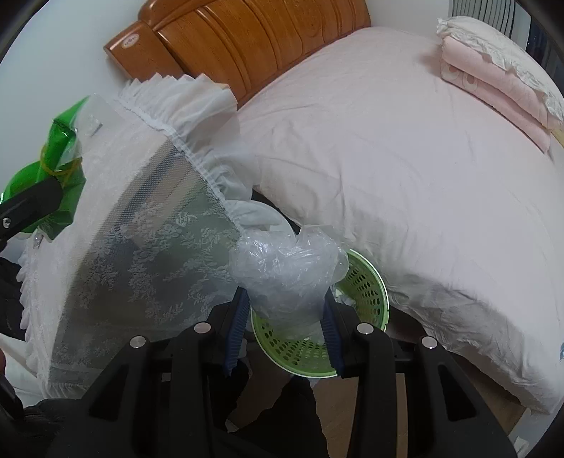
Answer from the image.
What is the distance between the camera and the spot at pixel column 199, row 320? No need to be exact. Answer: 18 inches
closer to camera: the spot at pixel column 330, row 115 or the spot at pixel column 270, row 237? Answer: the spot at pixel column 270, row 237
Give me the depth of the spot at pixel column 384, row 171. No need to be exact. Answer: 19 inches
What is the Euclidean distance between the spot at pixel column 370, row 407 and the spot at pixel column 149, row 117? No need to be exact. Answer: 16 inches
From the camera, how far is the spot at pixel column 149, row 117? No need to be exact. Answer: 11 inches
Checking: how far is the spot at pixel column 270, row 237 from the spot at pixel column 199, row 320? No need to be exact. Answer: 18 inches
